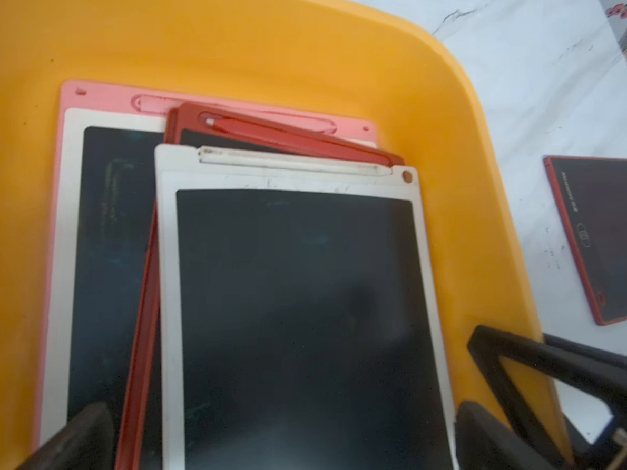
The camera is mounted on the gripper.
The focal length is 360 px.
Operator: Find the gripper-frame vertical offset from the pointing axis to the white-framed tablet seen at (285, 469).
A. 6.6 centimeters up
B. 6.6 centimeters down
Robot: B
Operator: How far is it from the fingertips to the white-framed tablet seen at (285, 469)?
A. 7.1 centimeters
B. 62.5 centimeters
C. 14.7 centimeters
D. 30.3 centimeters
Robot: A
